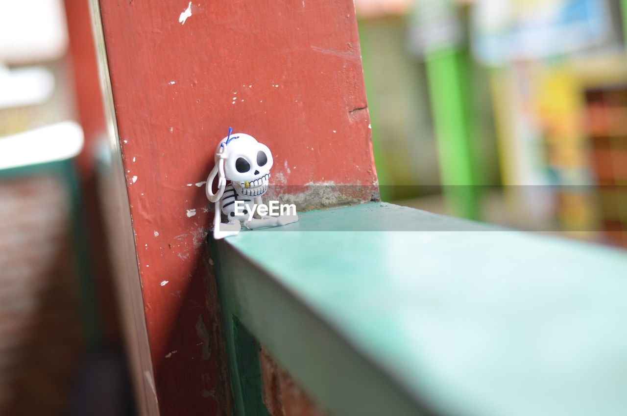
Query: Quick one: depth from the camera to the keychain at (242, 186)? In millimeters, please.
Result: 459 mm.
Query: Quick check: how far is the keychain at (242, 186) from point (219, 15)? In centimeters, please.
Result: 9.0 cm.
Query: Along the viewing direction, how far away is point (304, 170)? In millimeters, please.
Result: 488 mm.
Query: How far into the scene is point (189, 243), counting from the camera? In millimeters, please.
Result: 467 mm.
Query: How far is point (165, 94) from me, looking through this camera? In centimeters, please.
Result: 46.0 cm.
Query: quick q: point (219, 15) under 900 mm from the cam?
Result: Yes.
